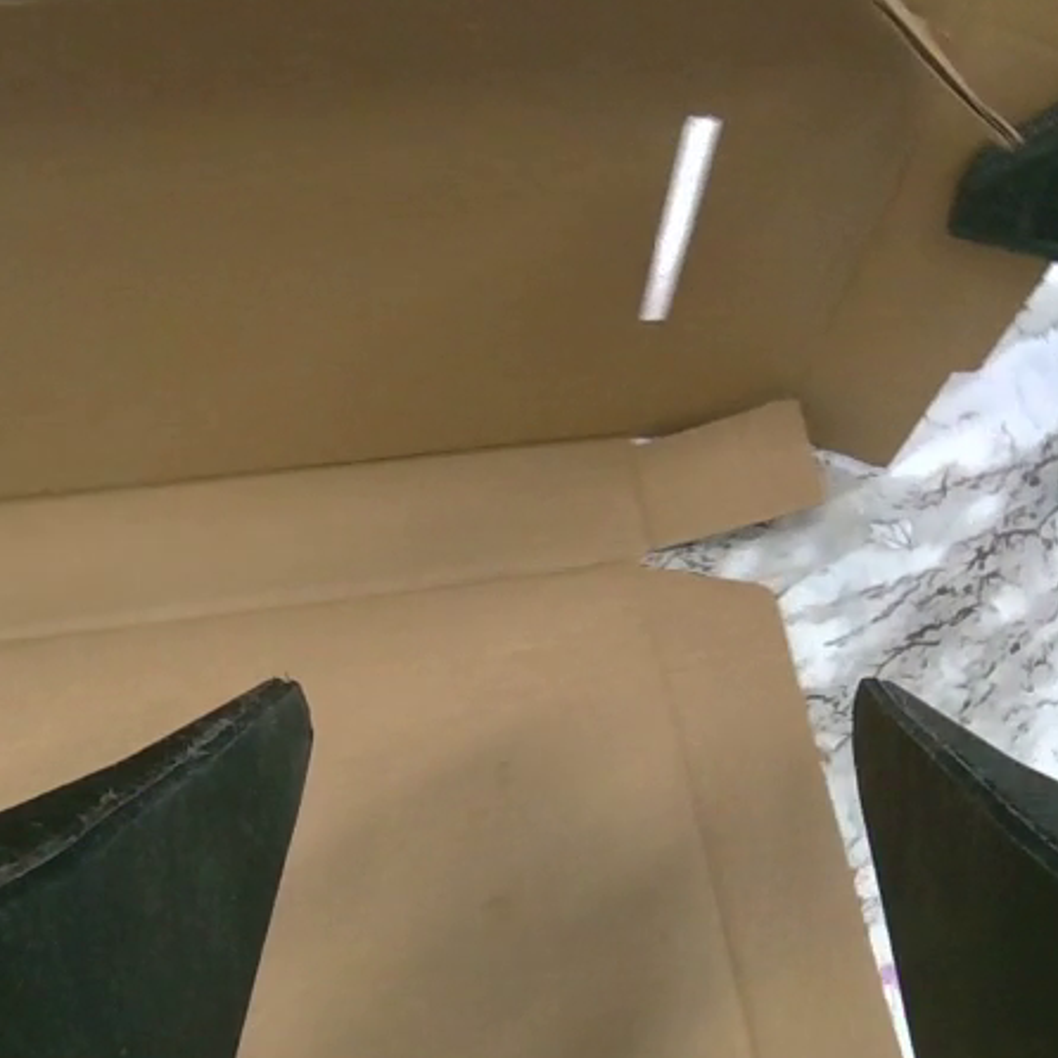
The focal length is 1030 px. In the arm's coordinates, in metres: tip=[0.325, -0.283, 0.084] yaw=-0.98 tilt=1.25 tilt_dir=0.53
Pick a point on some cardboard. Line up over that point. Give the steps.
Cardboard: at (145, 373)
Going straight down, the gripper lands at: (532, 784)
Error right in the image ≈ -0.074 m
Error up in the image ≈ 0.063 m
Image right, in the arm's axes = (cos(yaw), sin(yaw)) = (cos(-0.98), sin(-0.98)) = (0.557, -0.830)
Image up, in the arm's axes = (-sin(yaw), cos(yaw)) = (0.830, 0.557)
Move = error right × image right + error up × image up = -0.074 × (0.557, -0.830) + 0.063 × (0.830, 0.557) = (0.011, 0.097) m
Goal = tip + move = (0.325, -0.283) + (0.011, 0.097) = (0.336, -0.186) m
Length of the move = √(0.011² + 0.097²) = 0.098 m
Lined up before the move (within 0.02 m)? 0.098 ≥ 0.02, so no
